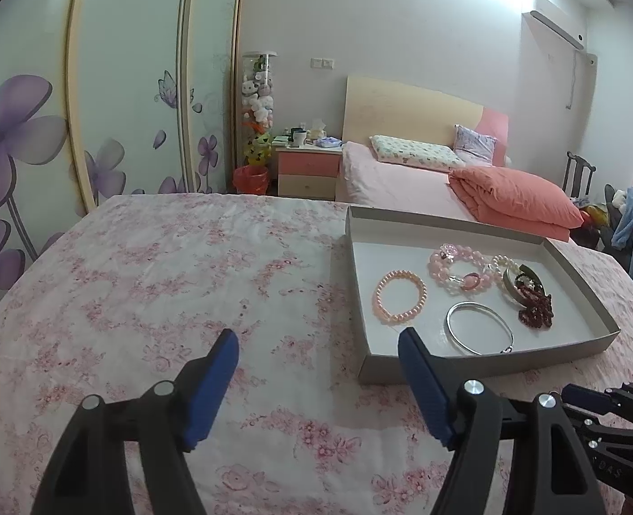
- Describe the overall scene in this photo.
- A robot's black and blue grippers reach over a surface covered in floral cloth, where a shallow open box holds some jewellery. Behind it is a bedroom with a pink bed, a small bedside cabinet and an air conditioner high on the wall. Sliding panels with purple flowers stand on the left.
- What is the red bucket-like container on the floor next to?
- The bedside cabinet
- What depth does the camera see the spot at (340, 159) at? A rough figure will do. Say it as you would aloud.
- one hundred eighty-five centimetres
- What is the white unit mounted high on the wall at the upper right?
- It is an air conditioner.
